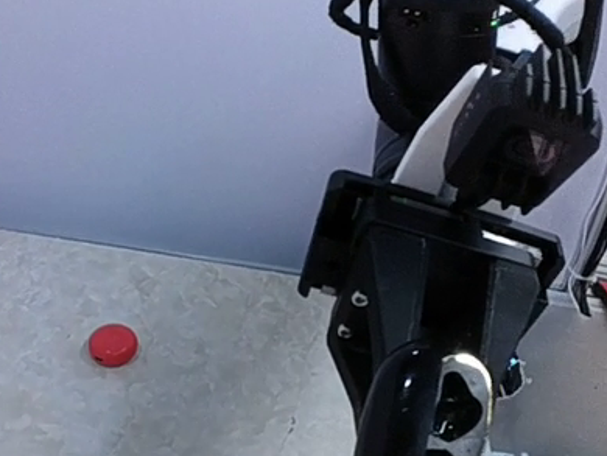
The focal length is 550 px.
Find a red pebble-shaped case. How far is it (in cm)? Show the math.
Position in the image: (112, 344)
Opposite edges: (87, 346), (139, 346)
Size in the image = 139 − 87 = 52 px
True size ≈ 5.1 cm
Distance = focal length × true size / size in the image = 550 × 5.1 / 52 = 53.9 cm
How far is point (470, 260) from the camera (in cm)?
18.3
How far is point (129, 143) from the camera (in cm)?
70.5
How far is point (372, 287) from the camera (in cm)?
17.7
